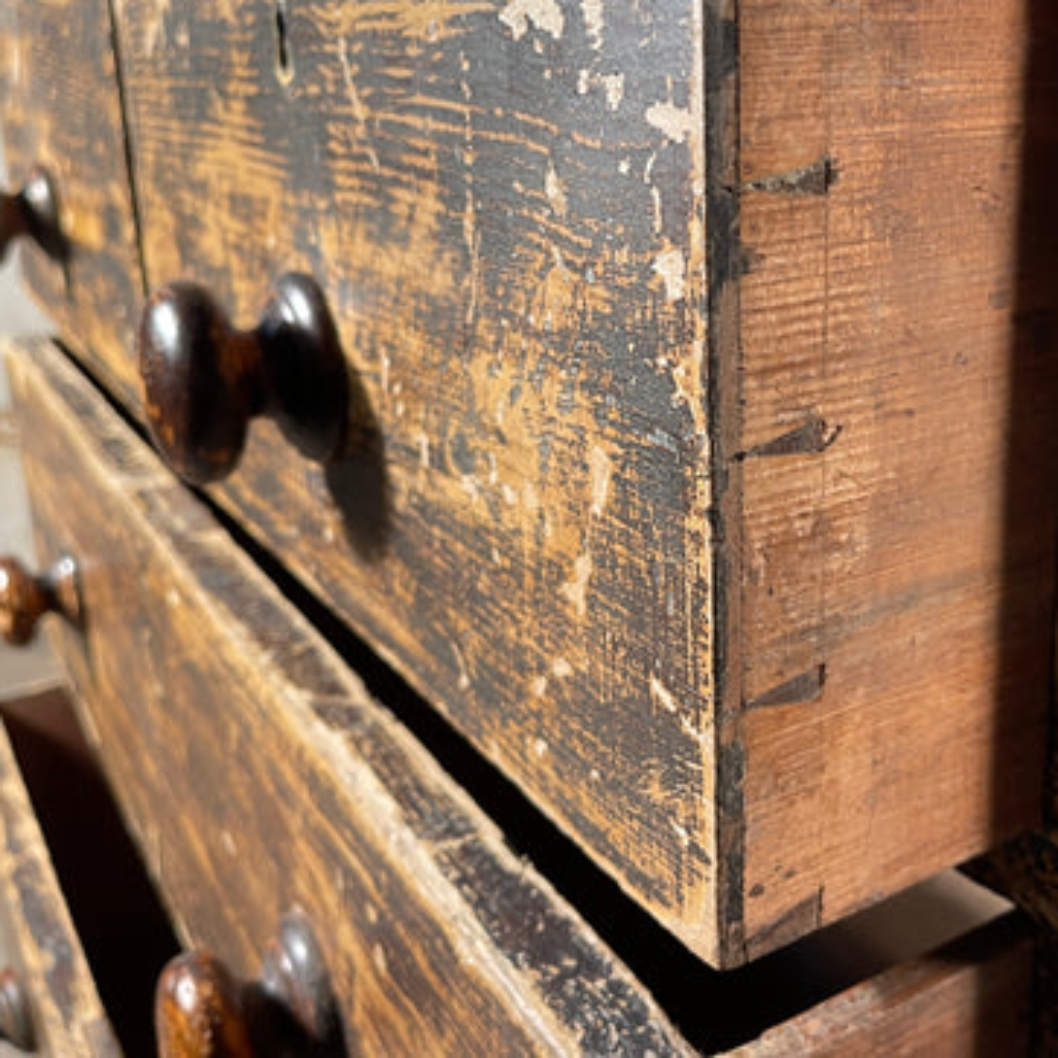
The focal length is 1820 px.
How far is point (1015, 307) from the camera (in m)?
0.301
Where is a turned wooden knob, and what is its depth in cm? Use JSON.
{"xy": [240, 377], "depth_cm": 40.2}
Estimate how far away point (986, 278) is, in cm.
29.6
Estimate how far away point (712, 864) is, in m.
0.287
